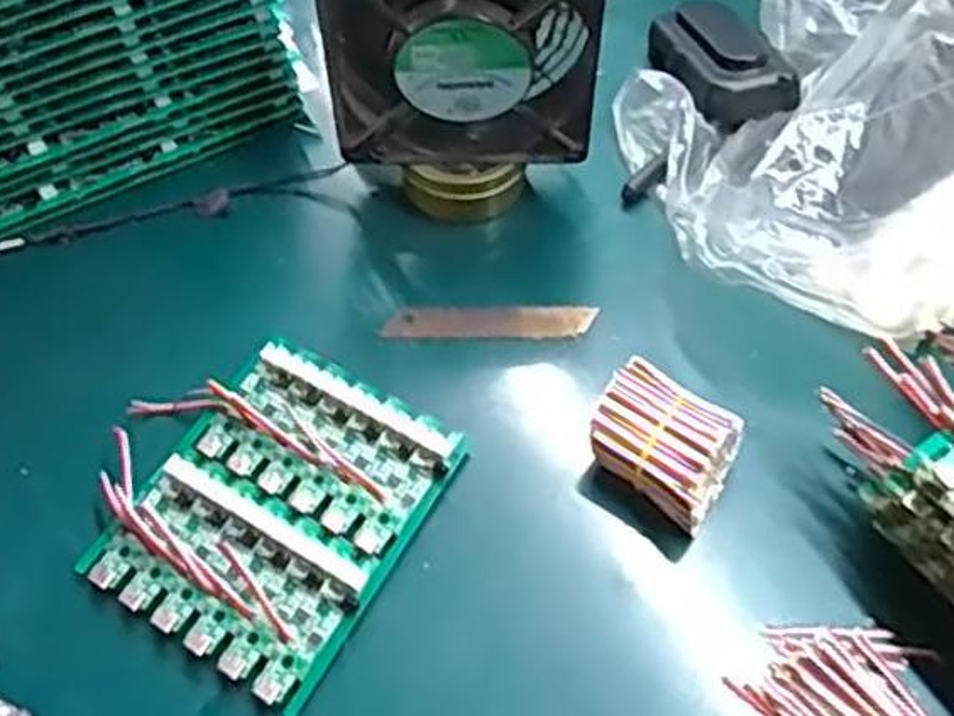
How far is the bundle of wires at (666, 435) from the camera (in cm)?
42.3
